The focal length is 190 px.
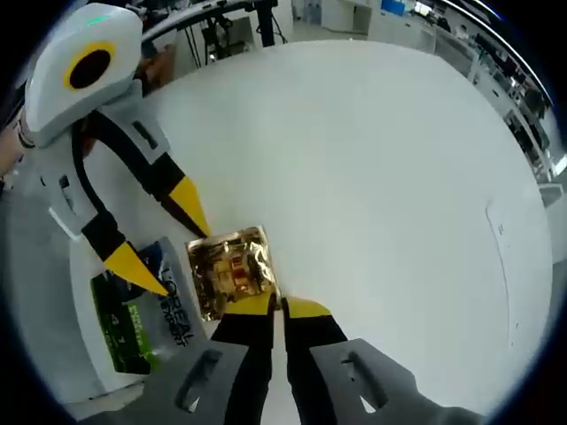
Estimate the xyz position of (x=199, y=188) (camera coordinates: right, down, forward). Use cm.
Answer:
(-7.3, -2.3, 15.7)

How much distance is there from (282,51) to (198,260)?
36.0 cm

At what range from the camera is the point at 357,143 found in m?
0.162

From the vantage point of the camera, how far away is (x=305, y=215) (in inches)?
5.56

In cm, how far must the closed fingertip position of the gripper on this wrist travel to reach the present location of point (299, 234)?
4.1

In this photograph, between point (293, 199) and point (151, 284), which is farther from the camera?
point (293, 199)

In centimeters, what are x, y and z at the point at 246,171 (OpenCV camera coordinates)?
(-2.9, -3.7, 15.9)

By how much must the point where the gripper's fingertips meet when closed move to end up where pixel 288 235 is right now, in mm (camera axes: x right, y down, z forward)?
(-6, -39, 9)

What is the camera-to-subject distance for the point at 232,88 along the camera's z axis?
0.687ft

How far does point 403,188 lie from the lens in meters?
0.143

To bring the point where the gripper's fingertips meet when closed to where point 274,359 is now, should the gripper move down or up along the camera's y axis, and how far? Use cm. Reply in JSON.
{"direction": "down", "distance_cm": 5.0}

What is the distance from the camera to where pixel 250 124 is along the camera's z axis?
179 millimetres

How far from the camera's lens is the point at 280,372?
0.331 ft

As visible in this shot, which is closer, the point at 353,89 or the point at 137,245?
the point at 137,245

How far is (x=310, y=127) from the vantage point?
17.2 cm

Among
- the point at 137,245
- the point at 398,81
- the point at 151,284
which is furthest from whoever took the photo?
the point at 398,81

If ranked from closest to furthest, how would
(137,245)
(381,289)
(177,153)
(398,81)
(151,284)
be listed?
(151,284) → (381,289) → (137,245) → (177,153) → (398,81)

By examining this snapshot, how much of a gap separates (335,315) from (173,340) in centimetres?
12.9

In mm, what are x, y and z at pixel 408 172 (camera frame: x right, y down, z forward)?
(124, -40, 148)

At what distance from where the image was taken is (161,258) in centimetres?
13.1

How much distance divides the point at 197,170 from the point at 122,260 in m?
0.112

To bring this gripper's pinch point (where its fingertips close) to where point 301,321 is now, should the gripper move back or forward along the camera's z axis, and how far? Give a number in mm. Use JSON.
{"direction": "back", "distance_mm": 54}

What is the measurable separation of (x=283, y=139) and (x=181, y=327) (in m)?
0.187

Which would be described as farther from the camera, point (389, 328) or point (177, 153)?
point (177, 153)

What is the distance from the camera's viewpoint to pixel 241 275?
0.124 metres

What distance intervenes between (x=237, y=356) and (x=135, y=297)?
0.460ft

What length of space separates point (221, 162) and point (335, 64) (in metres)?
0.250
